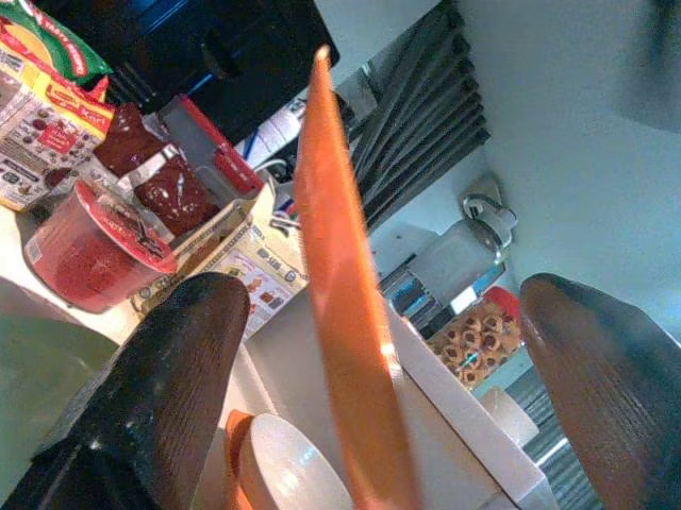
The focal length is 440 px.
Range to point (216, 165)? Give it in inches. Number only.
23.2

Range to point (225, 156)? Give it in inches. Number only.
23.3

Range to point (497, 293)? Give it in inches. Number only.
25.2

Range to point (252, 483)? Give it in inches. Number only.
13.4

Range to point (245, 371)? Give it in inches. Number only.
23.9

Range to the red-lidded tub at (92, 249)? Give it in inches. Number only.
15.6

